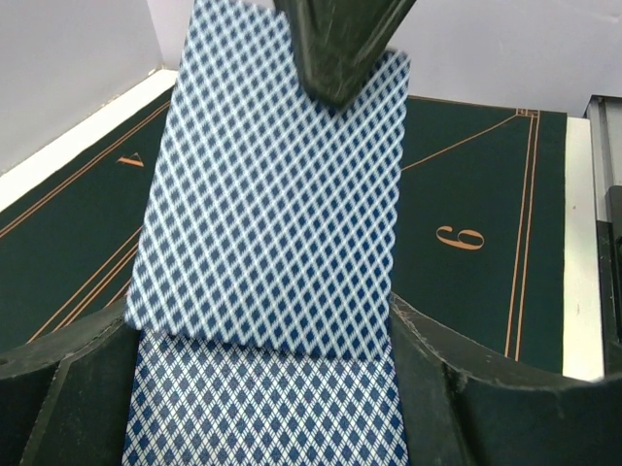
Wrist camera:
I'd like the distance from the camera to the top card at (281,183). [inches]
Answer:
4.2 in.
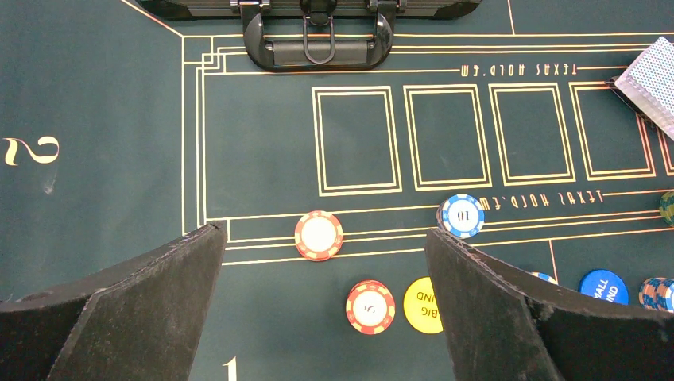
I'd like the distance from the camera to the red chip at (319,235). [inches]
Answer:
10.9 in.
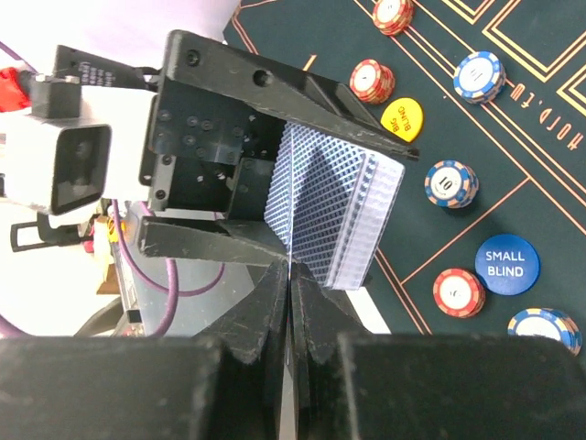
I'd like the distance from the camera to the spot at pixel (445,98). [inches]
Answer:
14.7 in.
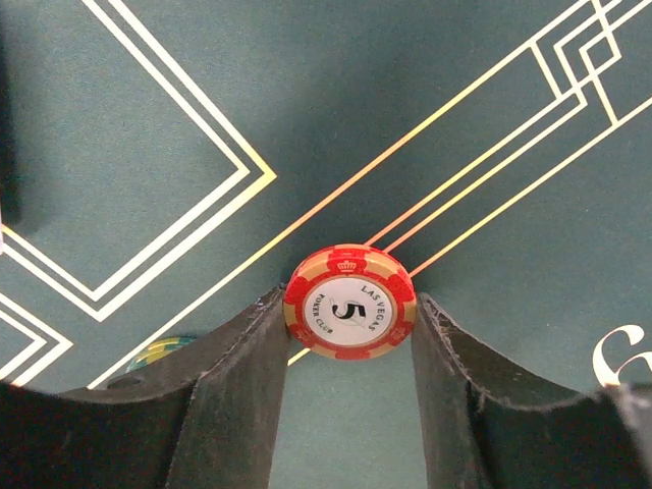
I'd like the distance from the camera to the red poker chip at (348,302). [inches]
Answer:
5.2 in.
